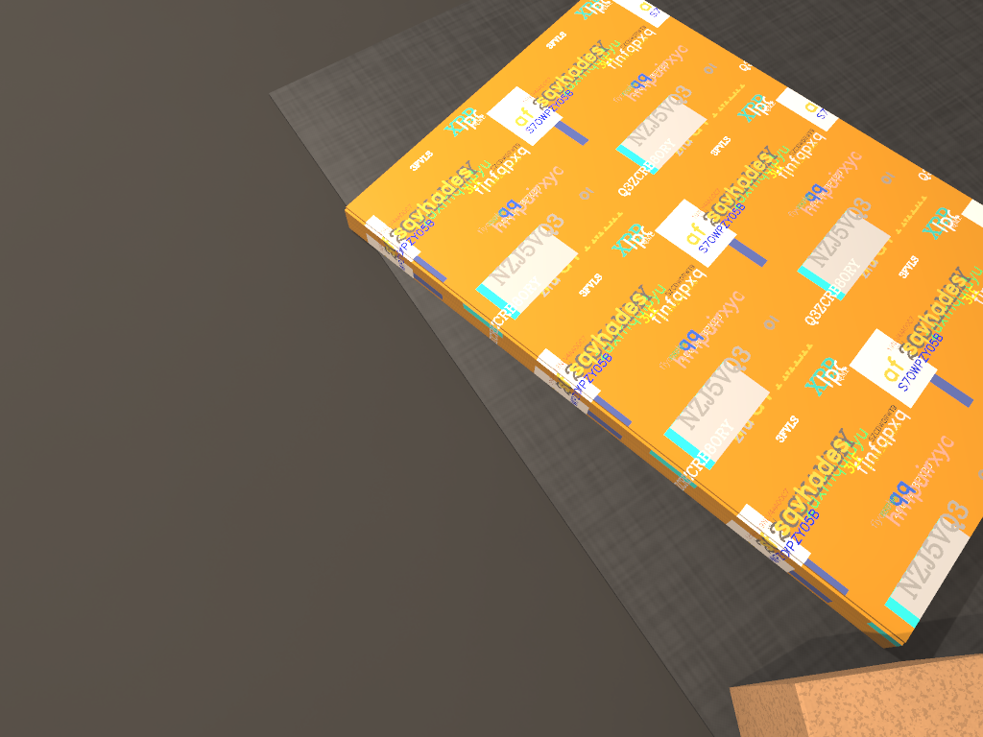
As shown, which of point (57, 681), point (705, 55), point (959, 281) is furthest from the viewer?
point (705, 55)

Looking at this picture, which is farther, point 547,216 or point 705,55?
point 705,55

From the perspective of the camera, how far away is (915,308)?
0.277 metres

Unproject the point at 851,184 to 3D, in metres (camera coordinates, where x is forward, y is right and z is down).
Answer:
(0.297, 0.138, -0.070)

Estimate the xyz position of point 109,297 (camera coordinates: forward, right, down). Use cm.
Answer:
(29.0, -14.2, -2.7)

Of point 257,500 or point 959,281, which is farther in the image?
point 959,281

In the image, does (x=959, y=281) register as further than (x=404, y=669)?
Yes

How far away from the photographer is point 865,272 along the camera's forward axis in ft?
0.926

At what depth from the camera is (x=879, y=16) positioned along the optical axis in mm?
350

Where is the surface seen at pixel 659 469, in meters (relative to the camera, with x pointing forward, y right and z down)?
(0.263, 0.057, 0.034)

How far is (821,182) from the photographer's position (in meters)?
0.298

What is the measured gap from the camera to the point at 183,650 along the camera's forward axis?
241 mm

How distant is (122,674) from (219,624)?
0.031m

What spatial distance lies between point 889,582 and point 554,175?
7.10 inches

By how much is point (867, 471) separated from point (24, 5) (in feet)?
1.297

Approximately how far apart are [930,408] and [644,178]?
5.07 inches

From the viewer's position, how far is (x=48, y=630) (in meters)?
0.243

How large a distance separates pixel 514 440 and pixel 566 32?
0.178 m

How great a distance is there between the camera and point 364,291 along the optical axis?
29.2 cm

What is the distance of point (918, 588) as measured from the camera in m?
0.238

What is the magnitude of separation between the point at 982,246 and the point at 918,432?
0.083 m

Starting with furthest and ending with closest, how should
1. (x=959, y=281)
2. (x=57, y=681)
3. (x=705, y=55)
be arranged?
(x=705, y=55) > (x=959, y=281) > (x=57, y=681)

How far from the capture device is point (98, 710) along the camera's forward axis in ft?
0.768
